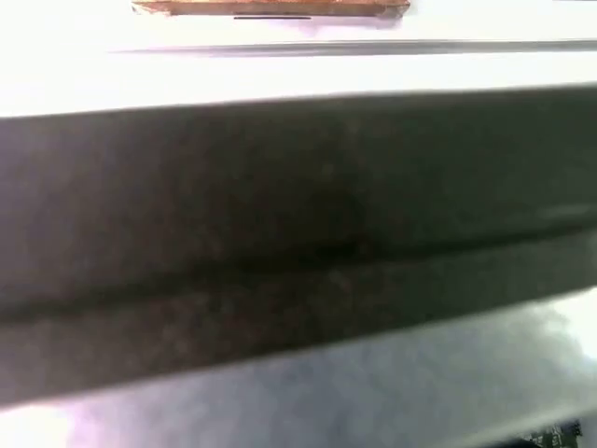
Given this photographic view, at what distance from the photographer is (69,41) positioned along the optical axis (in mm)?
183

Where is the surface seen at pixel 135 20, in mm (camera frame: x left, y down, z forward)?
(84, -108, 191)

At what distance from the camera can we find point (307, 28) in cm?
21.1

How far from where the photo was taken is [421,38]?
0.740 ft

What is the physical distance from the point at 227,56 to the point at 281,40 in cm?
3.2

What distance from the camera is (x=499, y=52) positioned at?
0.773ft

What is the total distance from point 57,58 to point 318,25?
139mm

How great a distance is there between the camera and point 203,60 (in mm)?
197

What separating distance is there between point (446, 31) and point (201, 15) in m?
0.149

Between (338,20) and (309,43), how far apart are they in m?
0.025

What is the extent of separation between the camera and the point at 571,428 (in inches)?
7.23

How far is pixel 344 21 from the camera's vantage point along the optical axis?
8.54 inches

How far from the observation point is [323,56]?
21.2 centimetres

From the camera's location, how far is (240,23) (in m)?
0.203

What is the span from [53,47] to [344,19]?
0.157 metres

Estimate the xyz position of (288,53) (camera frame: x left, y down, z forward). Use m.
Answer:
(0.004, -0.098, 0.207)

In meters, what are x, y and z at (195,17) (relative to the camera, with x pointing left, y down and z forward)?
(0.055, -0.113, 0.198)
